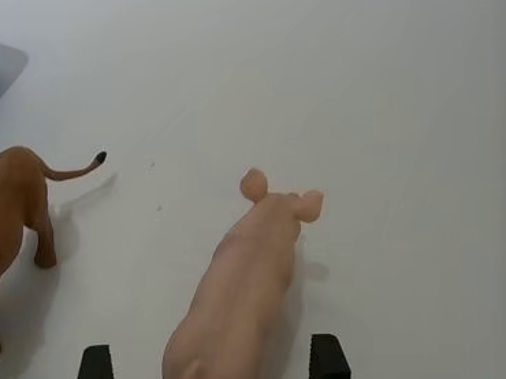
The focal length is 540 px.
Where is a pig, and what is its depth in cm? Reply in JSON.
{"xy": [215, 350], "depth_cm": 15.7}
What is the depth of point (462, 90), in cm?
28.6
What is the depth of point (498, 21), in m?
0.32
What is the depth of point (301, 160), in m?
0.26
